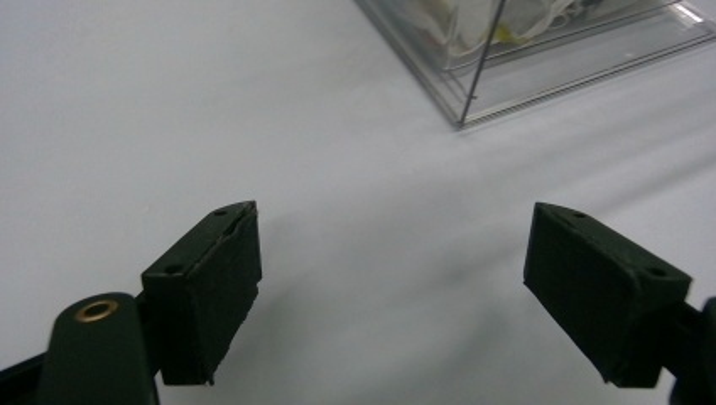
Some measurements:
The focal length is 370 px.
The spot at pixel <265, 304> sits 11.1 cm from the camera.
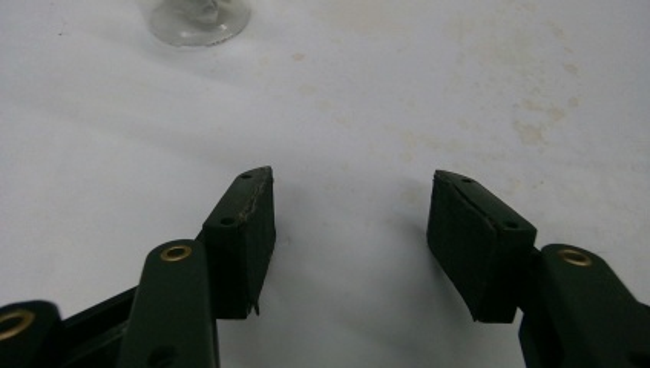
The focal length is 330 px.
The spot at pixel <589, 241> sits 11.1 cm from the camera.
